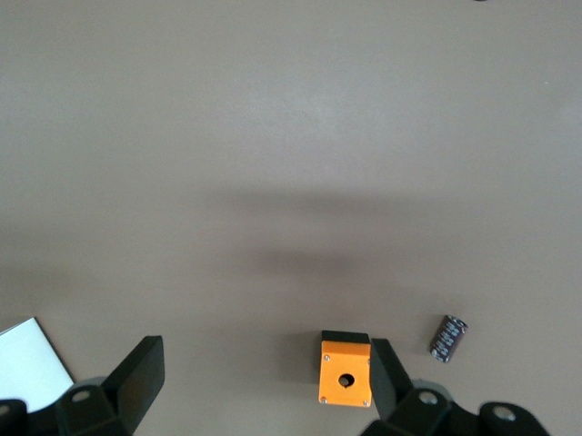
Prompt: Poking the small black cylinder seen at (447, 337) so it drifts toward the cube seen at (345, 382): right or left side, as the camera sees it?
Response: Right.

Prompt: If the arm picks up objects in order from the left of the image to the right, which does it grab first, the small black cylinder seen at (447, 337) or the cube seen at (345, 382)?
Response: The cube.

